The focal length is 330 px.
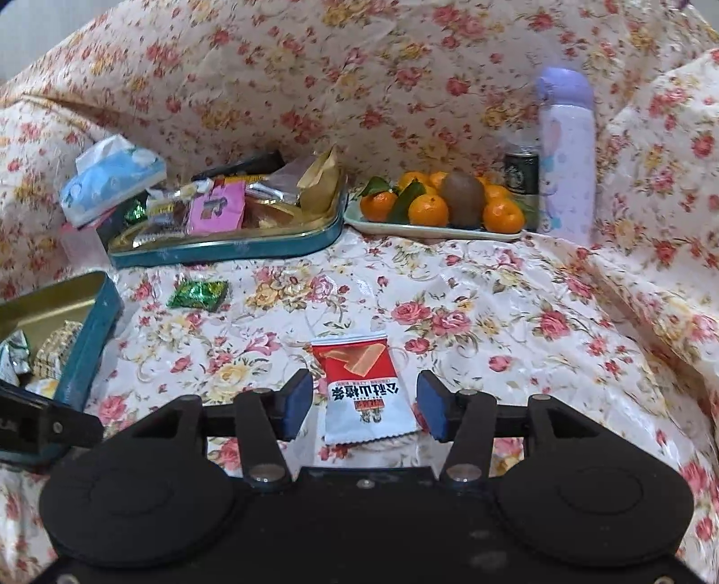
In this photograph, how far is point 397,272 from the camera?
283 millimetres

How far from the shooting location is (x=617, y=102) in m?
0.257

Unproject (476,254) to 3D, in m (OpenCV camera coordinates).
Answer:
(0.097, -0.037, 0.290)

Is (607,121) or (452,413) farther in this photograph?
(607,121)

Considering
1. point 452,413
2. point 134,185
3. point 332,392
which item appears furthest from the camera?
point 134,185

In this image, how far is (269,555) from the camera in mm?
36

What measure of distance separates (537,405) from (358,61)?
1.264ft

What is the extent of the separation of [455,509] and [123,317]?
0.325 metres

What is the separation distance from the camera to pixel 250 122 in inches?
15.33

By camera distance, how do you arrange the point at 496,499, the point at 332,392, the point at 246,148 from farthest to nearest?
the point at 246,148
the point at 332,392
the point at 496,499

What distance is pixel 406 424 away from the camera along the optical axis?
0.537 feet

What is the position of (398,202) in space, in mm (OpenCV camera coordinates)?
(30, -93, 331)

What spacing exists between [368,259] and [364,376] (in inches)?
5.59

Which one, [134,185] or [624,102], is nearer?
[624,102]

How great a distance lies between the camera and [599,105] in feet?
0.859

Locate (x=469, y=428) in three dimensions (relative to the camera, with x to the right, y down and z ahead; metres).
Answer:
(0.024, 0.031, 0.072)

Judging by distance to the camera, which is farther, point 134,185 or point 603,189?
point 134,185

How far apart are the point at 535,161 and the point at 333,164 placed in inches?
9.02

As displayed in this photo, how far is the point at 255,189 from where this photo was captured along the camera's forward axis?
13.54 inches

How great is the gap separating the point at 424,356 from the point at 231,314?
15.5cm

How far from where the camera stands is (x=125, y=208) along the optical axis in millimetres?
357

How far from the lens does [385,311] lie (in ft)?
0.803

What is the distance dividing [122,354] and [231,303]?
0.107m
